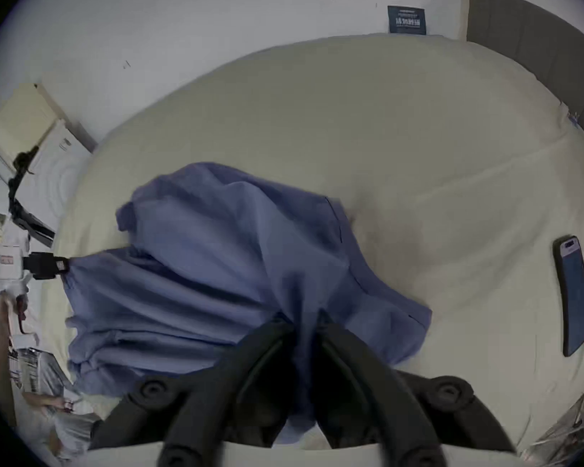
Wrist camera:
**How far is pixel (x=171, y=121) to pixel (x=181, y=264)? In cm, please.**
approx. 46.3 centimetres

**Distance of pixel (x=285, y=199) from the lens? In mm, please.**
approx. 213 millimetres

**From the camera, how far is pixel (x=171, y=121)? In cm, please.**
approx. 44.6 centimetres

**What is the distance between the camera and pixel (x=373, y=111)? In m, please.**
approx. 0.244 metres

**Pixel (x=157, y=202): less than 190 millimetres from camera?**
no

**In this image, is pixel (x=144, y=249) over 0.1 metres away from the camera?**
yes

